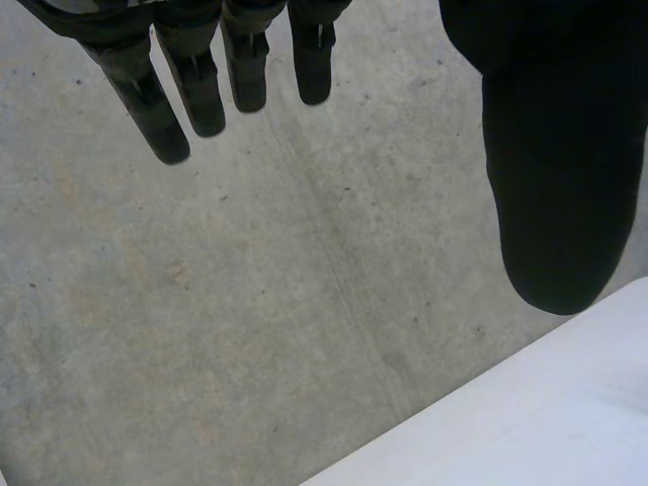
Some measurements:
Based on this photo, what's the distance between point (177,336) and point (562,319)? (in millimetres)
753
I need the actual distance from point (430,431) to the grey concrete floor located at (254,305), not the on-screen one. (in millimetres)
358
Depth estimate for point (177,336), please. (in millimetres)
632
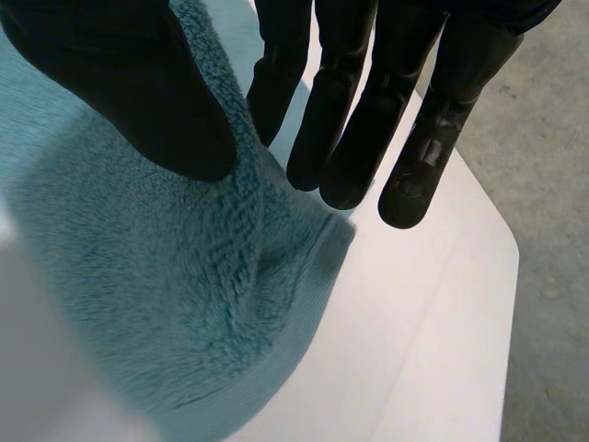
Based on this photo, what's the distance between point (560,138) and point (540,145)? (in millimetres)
26
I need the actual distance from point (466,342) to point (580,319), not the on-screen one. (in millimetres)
441
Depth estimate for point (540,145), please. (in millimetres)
554
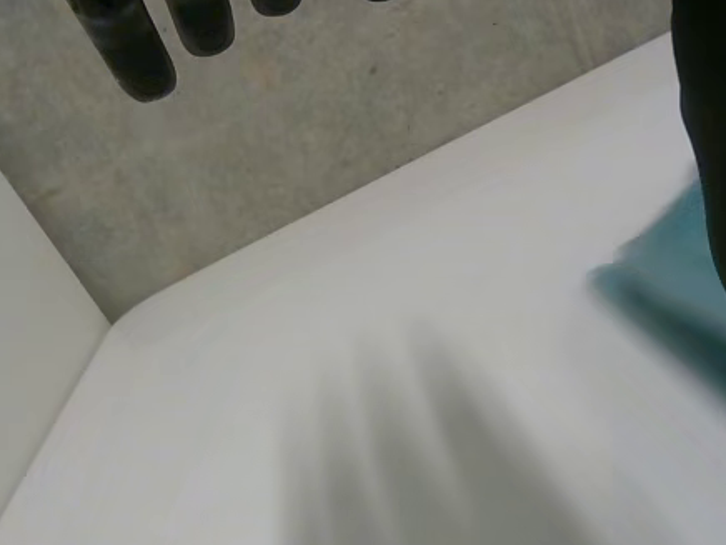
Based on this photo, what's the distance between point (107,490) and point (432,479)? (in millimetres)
211
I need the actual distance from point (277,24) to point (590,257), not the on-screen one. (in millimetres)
402
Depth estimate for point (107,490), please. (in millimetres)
380
